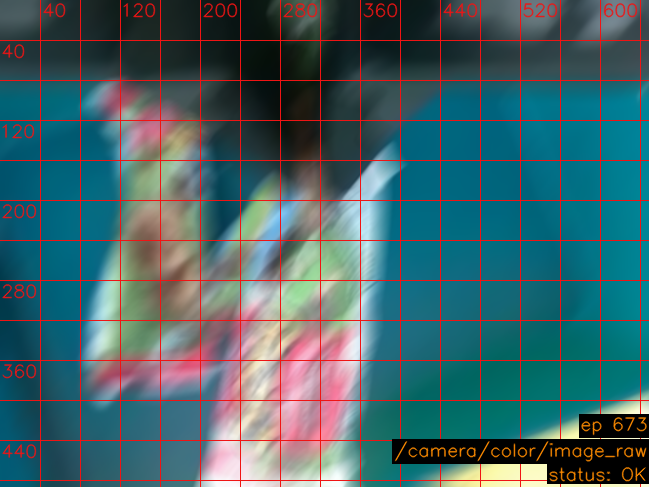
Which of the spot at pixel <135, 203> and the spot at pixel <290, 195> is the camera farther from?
The spot at pixel <135, 203>
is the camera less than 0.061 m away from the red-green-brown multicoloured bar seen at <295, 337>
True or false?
False
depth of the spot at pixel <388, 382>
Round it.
0.18 m
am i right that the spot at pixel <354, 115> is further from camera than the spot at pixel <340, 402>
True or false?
False
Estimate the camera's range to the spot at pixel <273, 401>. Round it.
0.11 m
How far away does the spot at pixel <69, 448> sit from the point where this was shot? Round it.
0.19 m
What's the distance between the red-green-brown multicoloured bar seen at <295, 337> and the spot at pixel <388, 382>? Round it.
0.09 m
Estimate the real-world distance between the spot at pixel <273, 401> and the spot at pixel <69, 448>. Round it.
0.14 m
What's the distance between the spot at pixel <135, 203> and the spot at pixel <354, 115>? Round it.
0.12 m
